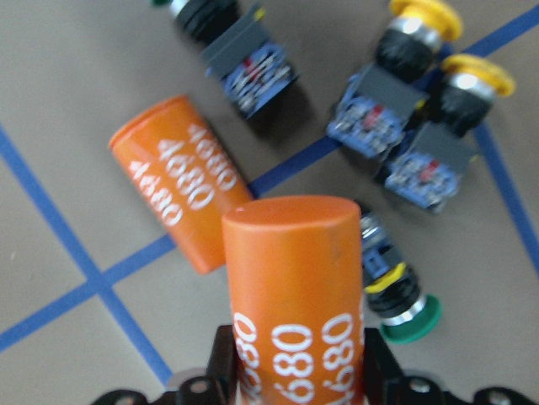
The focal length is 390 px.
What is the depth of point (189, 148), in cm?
18.0
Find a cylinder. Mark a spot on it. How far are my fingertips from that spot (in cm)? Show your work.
Where the fingertips would meet: pixel (301, 344), depth ≈ 16.0 cm
Cylinder: pixel (295, 287), depth ≈ 11.2 cm
Ahead = object depth − fingertip depth = 11.2 − 16.0 = -4.8 cm
Right of the fingertips ≈ -0.6 cm
Down from the fingertips ≈ -3.4 cm
Total distance = √(ahead² + right² + down²) = √((-4.8)² + (-0.6)² + (-3.4)²) = 5.9 cm
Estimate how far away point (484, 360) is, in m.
0.252
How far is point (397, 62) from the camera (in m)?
0.190
